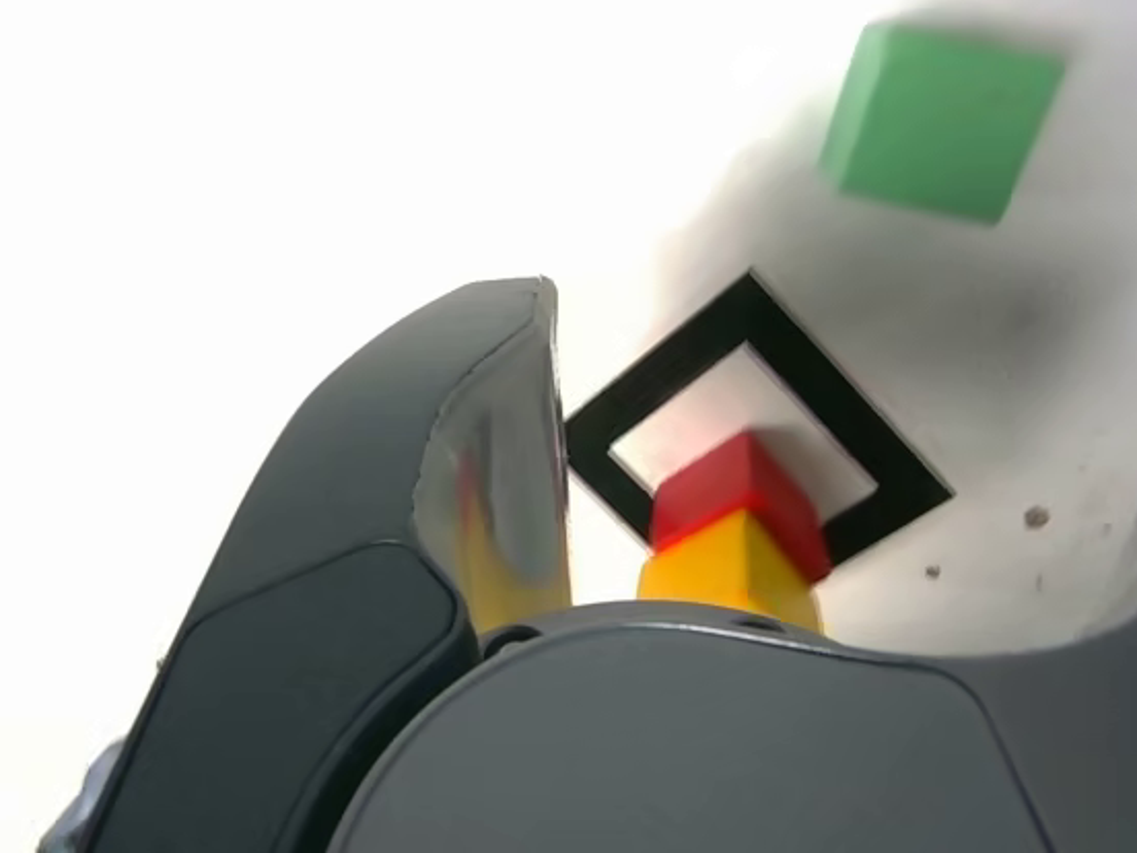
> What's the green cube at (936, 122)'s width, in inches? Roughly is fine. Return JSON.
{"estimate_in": 2}
